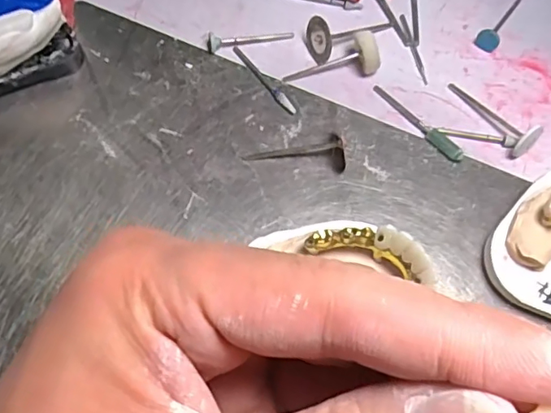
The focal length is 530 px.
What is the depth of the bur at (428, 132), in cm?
24.5
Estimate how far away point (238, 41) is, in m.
0.262
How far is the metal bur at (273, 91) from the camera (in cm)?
25.4
